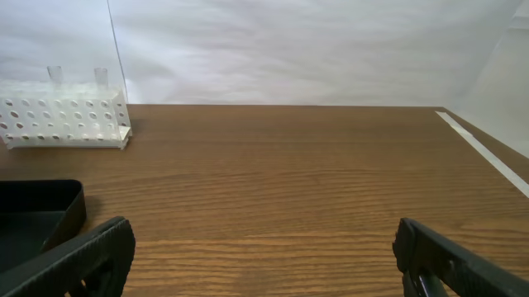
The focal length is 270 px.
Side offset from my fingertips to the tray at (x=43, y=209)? Left by 10.4 inches
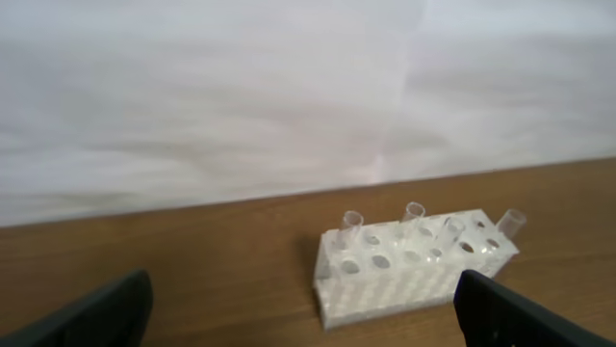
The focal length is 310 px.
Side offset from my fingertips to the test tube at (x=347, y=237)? Right by 1.3 inches
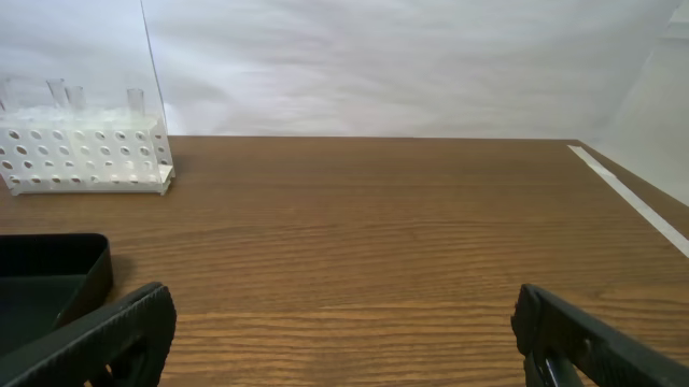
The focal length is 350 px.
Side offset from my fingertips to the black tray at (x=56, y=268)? Left by 10.4 inches
